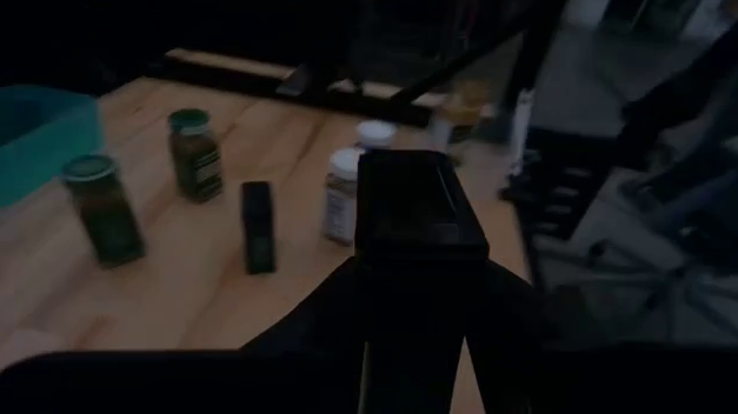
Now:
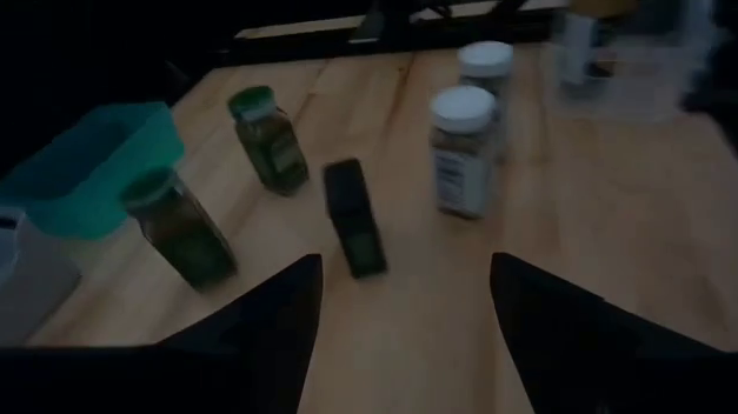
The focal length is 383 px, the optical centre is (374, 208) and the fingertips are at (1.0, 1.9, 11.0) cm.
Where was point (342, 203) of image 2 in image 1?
[255, 210]
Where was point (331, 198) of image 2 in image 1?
[245, 205]
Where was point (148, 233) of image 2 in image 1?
[77, 206]
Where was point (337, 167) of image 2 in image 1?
[253, 184]
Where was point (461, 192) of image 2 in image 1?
[343, 223]
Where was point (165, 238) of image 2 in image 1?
[94, 212]
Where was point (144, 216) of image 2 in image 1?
[80, 191]
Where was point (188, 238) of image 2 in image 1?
[113, 217]
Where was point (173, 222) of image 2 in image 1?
[105, 201]
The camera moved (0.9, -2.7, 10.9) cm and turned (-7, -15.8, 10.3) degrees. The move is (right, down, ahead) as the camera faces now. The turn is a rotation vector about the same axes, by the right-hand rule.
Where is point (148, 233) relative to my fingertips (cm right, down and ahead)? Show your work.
Same point in image 1: (77, 206)
Lens distortion: small
With the camera's turn undone = (77, 206) rotated by (7, 15.8, -10.3) degrees = (219, 200)
Disparity in x = 219 - 148 = 71 px
Pixels from centre = 219 - 374 = -155 px
Depth = (focal length * move right - pixels from centre * move ahead) / disparity = (383 * 0.9 - (-155) * 10.9) / 71 = (344.7 - (-1689.5)) / 71 = 2034.2 / 71 = 28.7 cm
Right of the camera ≈ -17.1 cm
Down from the camera ≈ 1.9 cm
Offset = (right, down, depth) - fingertips = (-17.1, 1.9, 28.7) - (1.0, 1.9, 11.0) = (-18.1, 0.0, 17.7) cm
Between the fingers? no
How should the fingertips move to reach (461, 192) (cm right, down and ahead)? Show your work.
Same point in image 1: (343, 223)
Lens distortion: small
With the camera's turn undone = (343, 223) rotated by (7, 15.8, -10.3) degrees = (448, 172)
Disparity in y = 172 - 192 = -20 px
Pixels from centre = 172 - 208 = -36 px
Depth = (focal length * move down - pixels from centre * move ahead) / disparity = (383 * (-2.7) - (-36) * 10.9) / (-20) = (-1034.1 - (-392.4)) / (-20) = -641.7 / (-20) = 32.1 cm
Right of the camera = (x - centre x) * depth / focal length = (461 - 374) * 32.1 / 383 = 7.3 cm
Down from the camera = (y - centre y) * depth / focal length = (192 - 208) * 32.1 / 383 = -1.3 cm
Offset = (right, down, depth) - fingertips = (7.3, -1.3, 32.1) - (1.0, 1.9, 11.0) = (6.3, -3.2, 21.1) cm
Between the fingers? no
